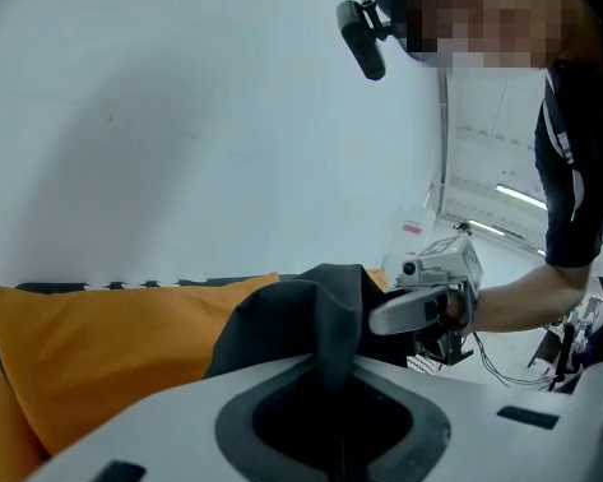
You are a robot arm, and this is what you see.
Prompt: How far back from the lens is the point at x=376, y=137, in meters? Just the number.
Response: 0.840

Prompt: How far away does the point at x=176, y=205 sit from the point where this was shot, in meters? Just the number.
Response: 0.352

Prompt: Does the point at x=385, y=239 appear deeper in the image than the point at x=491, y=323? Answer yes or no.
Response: Yes

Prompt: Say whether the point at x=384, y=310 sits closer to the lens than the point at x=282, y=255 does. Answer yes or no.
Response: Yes

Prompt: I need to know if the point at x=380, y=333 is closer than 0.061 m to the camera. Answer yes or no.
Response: No

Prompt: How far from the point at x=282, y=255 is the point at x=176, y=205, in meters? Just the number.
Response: 0.356

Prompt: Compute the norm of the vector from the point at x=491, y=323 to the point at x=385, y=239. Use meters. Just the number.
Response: 1.422

